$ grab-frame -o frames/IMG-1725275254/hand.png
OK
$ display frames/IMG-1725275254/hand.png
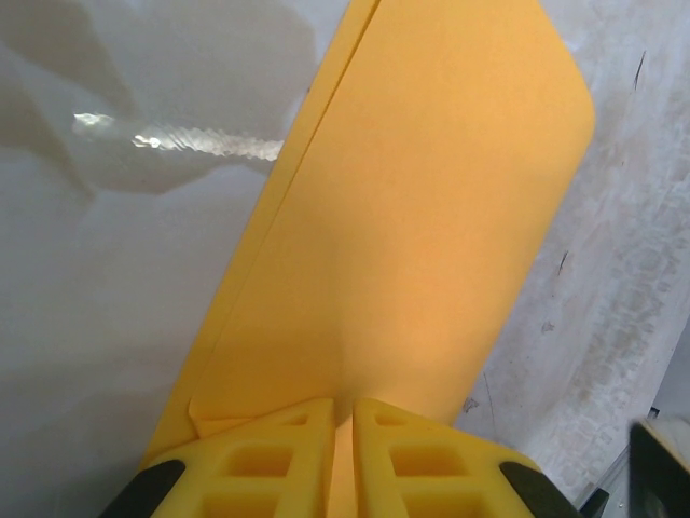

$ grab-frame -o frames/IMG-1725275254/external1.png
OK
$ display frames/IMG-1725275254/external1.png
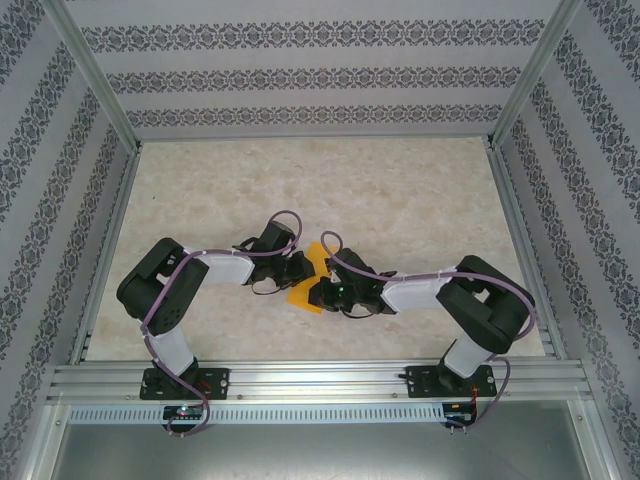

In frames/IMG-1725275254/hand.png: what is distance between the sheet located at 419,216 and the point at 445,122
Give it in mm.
20 millimeters.
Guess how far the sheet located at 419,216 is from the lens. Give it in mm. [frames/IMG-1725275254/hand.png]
91 millimeters.
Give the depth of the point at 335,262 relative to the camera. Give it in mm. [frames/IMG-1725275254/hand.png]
79 millimeters.
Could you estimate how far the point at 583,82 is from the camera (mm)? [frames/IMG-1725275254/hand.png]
124 millimeters.
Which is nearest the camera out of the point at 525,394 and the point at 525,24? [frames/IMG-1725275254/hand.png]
The point at 525,24.
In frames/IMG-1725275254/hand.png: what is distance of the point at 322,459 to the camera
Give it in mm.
71 millimeters.
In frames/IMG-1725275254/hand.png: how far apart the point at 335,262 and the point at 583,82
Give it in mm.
101 millimeters.
